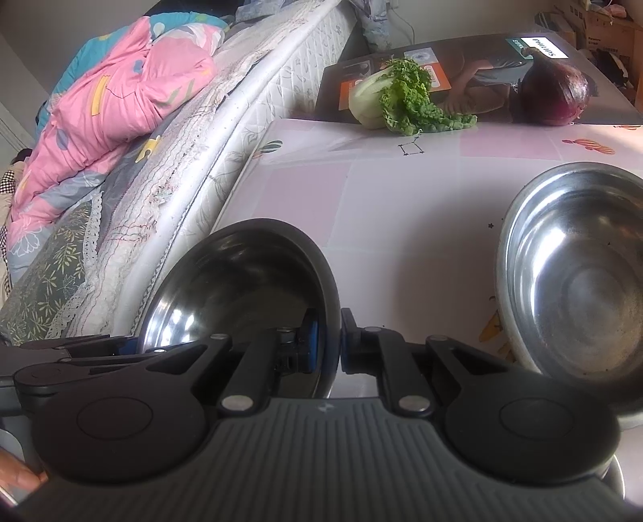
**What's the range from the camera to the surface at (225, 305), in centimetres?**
about 18.4 centimetres

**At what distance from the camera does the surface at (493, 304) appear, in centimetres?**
about 17.2 centimetres

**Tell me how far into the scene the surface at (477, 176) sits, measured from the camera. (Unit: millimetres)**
about 224 millimetres

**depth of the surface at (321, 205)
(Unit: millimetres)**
about 277 millimetres

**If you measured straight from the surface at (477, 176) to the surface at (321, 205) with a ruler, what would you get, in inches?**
about 5.6 inches

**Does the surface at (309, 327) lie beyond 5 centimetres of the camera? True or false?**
true

